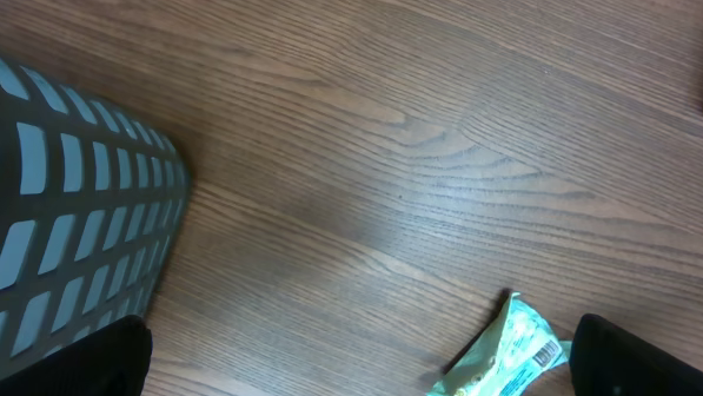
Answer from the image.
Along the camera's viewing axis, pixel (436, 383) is 13.9 in out.
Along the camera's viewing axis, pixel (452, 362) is 13.9 in out.
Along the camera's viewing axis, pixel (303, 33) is 13.3 in out.
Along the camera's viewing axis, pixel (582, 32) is 13.4 in out.
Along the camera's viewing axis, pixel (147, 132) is 10.1 in out.
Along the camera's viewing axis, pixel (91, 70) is 13.3 in out.
